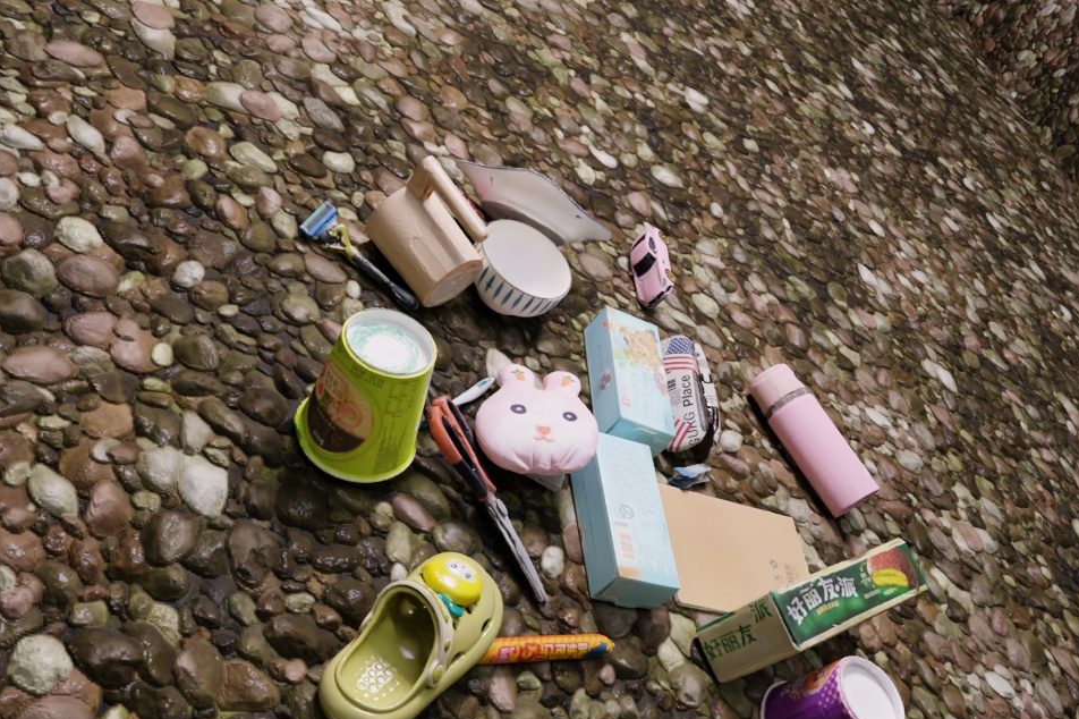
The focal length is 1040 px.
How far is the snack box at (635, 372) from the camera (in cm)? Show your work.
Opposite edges: (628, 314), (652, 455)
Actual size ~ 16.2 cm
Apparent size = sqrt((652 - 628)**2 + (455 - 314)**2) = 143 px
Depth = focal length * actual size / apparent size = 1040 * 16.2 / 143 = 117.8 cm
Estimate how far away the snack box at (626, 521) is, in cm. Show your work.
Opposite edges: (605, 434), (638, 608)
Actual size ~ 17.6 cm
Apparent size = sqrt((638 - 605)**2 + (608 - 434)**2) = 177 px
Depth = focal length * actual size / apparent size = 1040 * 17.6 / 177 = 103.4 cm
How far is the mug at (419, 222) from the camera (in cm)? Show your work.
Opposite edges: (397, 190), (471, 285)
Actual size ~ 12.5 cm
Apparent size = sqrt((471 - 397)**2 + (285 - 190)**2) = 120 px
Depth = focal length * actual size / apparent size = 1040 * 12.5 / 120 = 108.3 cm
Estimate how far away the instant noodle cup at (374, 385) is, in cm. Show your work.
Opposite edges: (416, 320), (331, 476)
Actual size ~ 15.2 cm
Apparent size = sqrt((416 - 331)**2 + (476 - 320)**2) = 178 px
Depth = focal length * actual size / apparent size = 1040 * 15.2 / 178 = 88.8 cm
